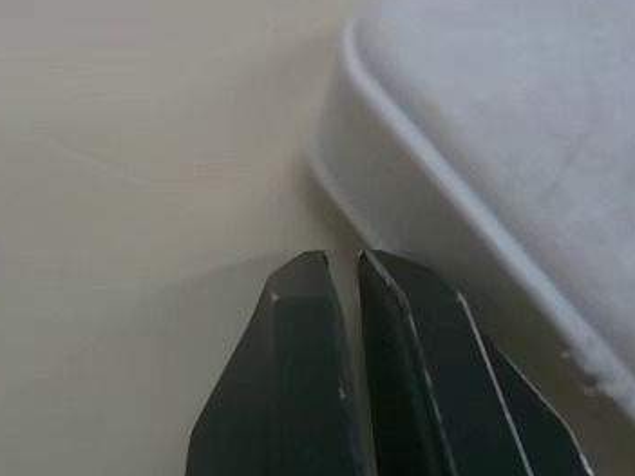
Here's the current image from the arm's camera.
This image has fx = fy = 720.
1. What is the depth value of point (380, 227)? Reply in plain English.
It's about 95 mm away.
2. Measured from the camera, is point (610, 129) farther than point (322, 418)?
yes
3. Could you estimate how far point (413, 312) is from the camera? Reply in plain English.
It's about 71 mm away.
